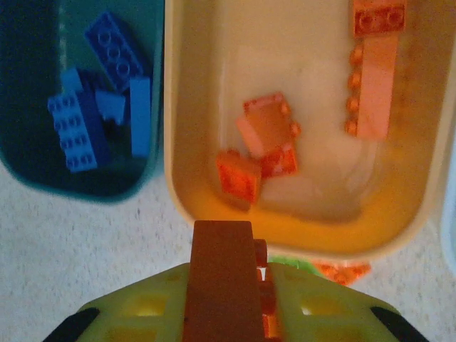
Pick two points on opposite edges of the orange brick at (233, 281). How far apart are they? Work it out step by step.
Real size: about 2.3 cm
Endpoints: (188, 281), (272, 281)
Size in pixels = 272 - 188 = 84 px
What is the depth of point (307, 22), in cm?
20.6
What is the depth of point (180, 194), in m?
0.20
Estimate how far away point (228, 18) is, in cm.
22.1
